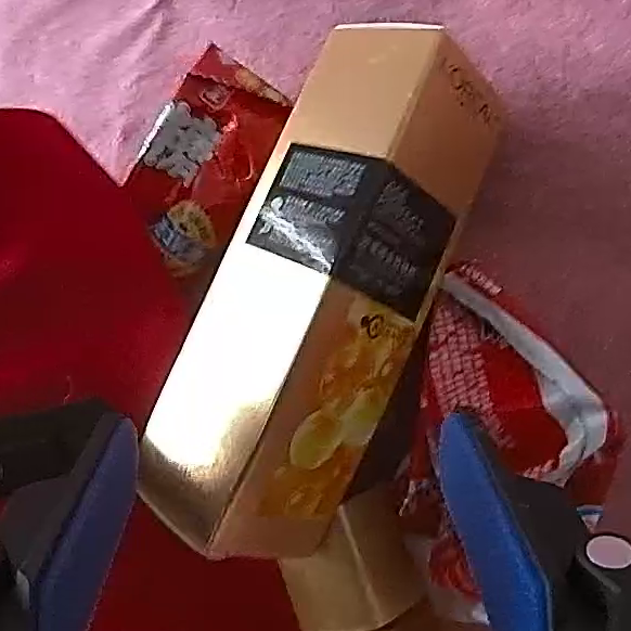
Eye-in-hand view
Q: Sweeping your eyes across from the left edge, would the red snack wrapper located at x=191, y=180 be seen after or before the midpoint?
A: before
Q: In an unaltered print of this photo, which half, left or right, should you tell a friend to check for the red snack wrapper?
A: left
